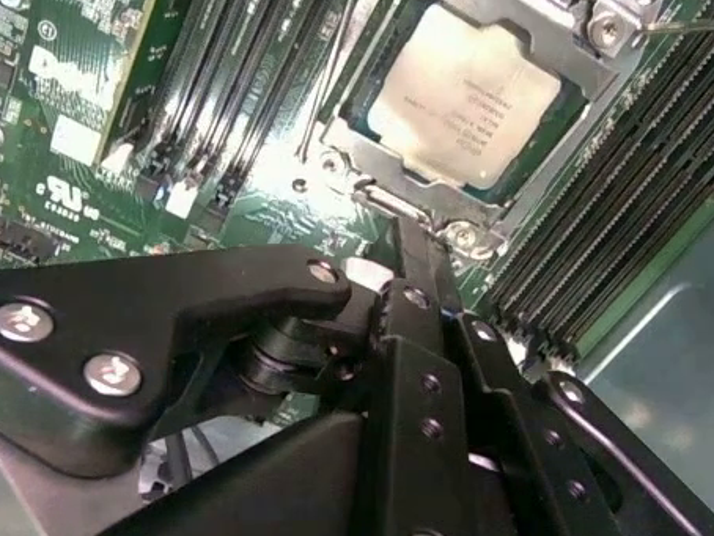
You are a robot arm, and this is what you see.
**Question:** How broad is the cpu at [471, 104]?
(A) 380 millimeters
(B) 90 millimeters
(C) 185 millimeters
(D) 44 millimeters
**Answer:** (D)

